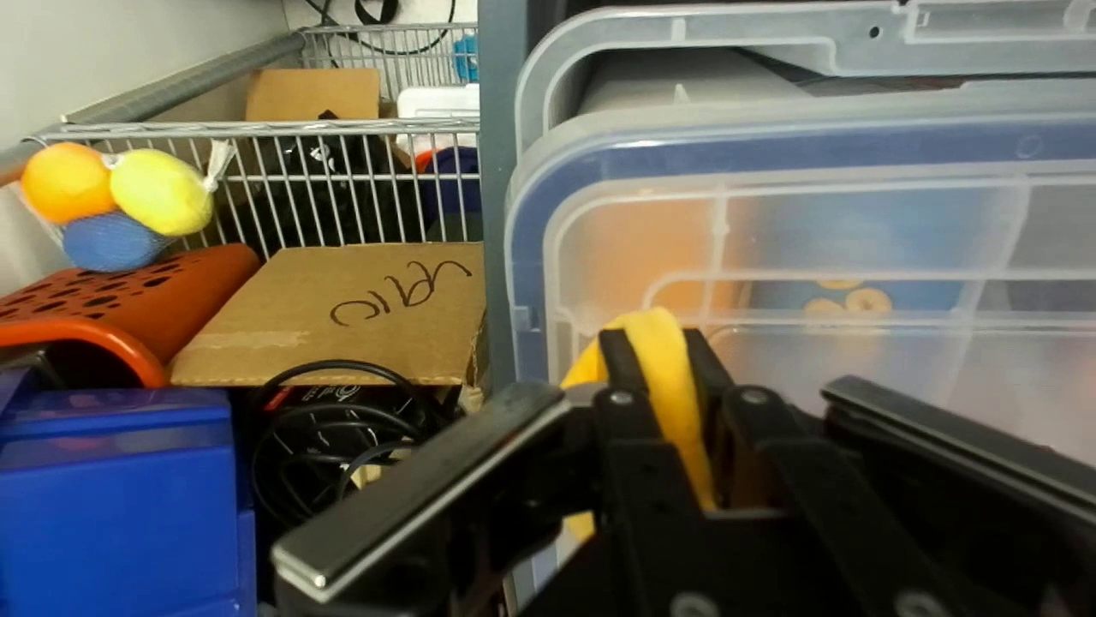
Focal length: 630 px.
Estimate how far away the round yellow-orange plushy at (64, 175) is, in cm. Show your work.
Real size ≈ 6.7 cm
Opposite edges: (57, 144), (76, 219)
Size in pixels = √((76 − 57)² + (219 − 144)²) = 77 px
Distance from the camera = focal length × real size / size in pixels = 630 × 6.7 / 77 = 54.8 cm
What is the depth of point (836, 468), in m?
0.10
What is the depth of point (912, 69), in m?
0.22
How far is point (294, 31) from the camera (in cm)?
119.0
